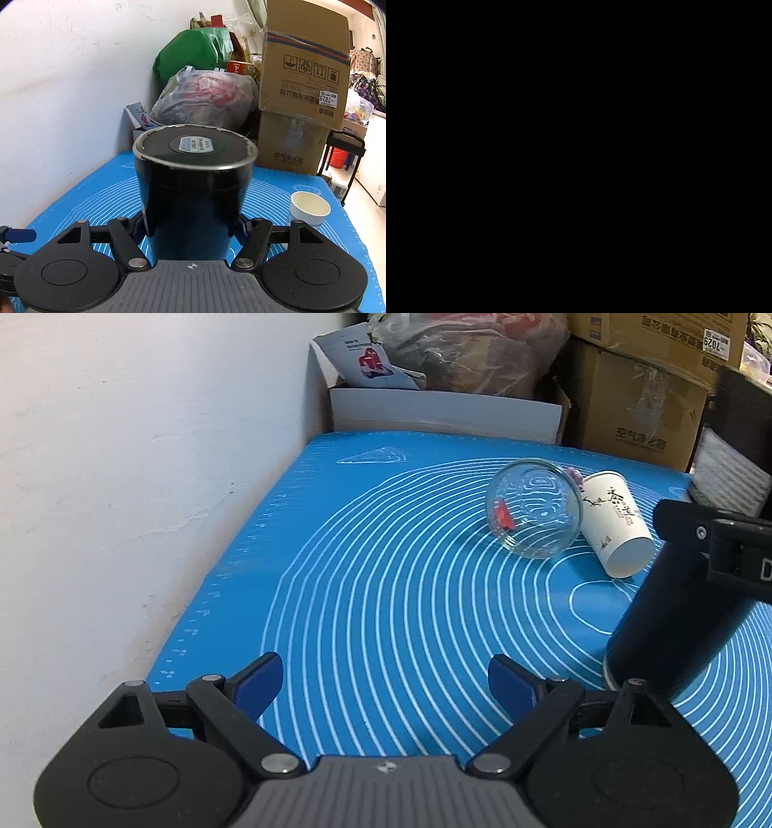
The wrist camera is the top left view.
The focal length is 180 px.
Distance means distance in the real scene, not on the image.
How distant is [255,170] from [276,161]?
4.57 inches

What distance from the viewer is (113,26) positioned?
37.2 centimetres

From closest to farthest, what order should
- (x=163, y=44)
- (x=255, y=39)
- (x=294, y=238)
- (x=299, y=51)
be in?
(x=294, y=238) → (x=299, y=51) → (x=163, y=44) → (x=255, y=39)

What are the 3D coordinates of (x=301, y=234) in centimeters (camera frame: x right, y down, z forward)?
(5.6, 3.5, 7.8)

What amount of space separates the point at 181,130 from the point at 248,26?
1.514 m

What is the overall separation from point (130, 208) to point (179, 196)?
28.8 cm

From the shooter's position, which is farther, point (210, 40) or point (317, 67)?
point (210, 40)

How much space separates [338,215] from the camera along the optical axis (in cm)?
31.3

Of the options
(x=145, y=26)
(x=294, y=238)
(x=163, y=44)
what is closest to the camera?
(x=294, y=238)

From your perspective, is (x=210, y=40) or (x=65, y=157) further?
(x=210, y=40)

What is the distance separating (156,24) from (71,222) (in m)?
0.801

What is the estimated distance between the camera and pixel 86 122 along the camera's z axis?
0.403 m

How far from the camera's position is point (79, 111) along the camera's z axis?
37.0cm

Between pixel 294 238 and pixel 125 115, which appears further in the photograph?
pixel 125 115

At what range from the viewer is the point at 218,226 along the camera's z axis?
0.087 m

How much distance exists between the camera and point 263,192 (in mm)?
403

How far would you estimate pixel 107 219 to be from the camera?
0.294 m

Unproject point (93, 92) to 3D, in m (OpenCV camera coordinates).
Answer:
(-0.274, -0.206, 0.398)

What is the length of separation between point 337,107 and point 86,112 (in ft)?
2.208

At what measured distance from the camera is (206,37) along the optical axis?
0.545 metres

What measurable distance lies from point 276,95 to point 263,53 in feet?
0.396

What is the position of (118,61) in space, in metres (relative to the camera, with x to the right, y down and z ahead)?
(-0.239, -0.337, 0.457)

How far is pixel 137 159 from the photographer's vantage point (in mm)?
77
